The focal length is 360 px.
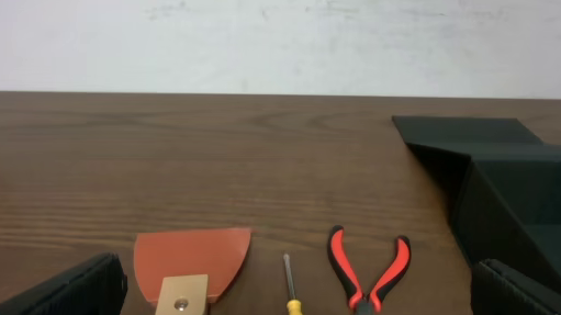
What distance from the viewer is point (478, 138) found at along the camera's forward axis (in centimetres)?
48.7

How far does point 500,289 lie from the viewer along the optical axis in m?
0.080

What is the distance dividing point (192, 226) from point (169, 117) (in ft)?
0.845

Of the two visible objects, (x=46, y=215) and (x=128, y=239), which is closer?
(x=128, y=239)

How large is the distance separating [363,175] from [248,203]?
0.142 meters

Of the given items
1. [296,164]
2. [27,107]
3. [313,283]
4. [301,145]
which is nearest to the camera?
[313,283]

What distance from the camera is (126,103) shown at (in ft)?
1.988

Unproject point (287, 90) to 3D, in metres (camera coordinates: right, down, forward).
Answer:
(0.013, -0.124, 0.657)

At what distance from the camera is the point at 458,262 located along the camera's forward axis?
310mm

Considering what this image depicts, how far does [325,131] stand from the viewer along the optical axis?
51.6 centimetres

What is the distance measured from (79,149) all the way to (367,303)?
40.8cm

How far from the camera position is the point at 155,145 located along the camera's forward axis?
0.486 metres

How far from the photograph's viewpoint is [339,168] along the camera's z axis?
17.12 inches

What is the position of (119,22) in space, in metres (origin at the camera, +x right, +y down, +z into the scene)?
(-0.273, -0.229, 0.613)

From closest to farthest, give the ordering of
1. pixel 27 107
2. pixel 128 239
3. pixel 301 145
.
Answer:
pixel 128 239, pixel 301 145, pixel 27 107

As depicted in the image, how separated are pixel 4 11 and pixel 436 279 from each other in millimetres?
752

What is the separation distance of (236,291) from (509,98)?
2.040 ft

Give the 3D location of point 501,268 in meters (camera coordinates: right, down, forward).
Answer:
(0.053, 0.027, 0.083)

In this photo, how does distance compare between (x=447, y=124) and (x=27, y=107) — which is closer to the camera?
(x=447, y=124)

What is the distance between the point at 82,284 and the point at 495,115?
628 millimetres

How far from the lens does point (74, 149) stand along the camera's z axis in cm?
47.8

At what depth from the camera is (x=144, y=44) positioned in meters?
0.628

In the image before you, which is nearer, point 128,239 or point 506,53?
point 128,239
